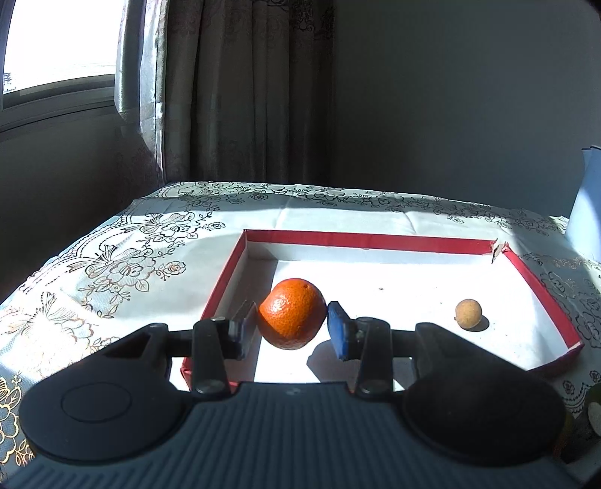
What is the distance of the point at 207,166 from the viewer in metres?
0.646

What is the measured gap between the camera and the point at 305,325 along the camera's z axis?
13.4 cm

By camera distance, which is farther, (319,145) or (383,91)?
(319,145)

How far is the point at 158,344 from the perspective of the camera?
0.269 feet

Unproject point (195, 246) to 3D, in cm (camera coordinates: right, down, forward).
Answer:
(-11.8, 1.0, 32.6)

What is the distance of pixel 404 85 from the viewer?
1.003 metres

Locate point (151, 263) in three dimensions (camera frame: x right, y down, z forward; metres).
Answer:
(-0.160, 0.028, 0.287)

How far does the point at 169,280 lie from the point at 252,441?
24.9 cm

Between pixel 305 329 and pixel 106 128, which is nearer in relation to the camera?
pixel 305 329

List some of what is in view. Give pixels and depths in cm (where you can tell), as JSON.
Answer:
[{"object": "white kettle", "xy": [586, 210]}, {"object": "red tray", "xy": [360, 237], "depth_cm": 29.4}, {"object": "small tan round fruit", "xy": [468, 314], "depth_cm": 19.8}]

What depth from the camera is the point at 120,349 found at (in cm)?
7.4

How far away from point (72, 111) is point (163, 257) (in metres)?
0.546

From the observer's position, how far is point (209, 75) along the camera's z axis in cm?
56.1

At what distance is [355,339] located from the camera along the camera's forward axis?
10.3 centimetres

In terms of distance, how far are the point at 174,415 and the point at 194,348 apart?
0.117ft

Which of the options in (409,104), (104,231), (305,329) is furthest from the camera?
(409,104)

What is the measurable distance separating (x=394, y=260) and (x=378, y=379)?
249mm

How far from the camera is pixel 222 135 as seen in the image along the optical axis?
665mm
